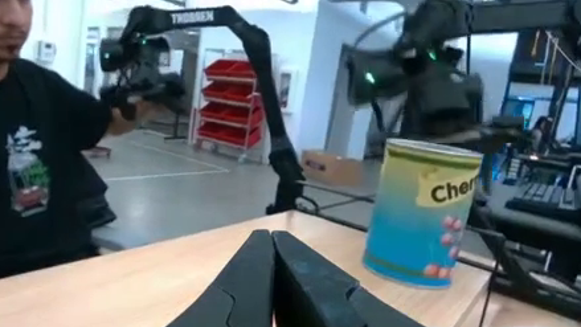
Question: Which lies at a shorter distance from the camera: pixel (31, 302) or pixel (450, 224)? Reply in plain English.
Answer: I'd say pixel (31, 302).

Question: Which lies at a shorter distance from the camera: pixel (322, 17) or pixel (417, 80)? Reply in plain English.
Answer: I'd say pixel (417, 80).

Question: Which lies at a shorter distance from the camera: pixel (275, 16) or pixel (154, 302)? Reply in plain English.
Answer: I'd say pixel (154, 302).

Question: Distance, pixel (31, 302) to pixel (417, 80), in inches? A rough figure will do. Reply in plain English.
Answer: Close to 20 inches.

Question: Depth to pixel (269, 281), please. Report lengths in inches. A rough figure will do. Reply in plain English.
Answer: I'd say 3 inches.

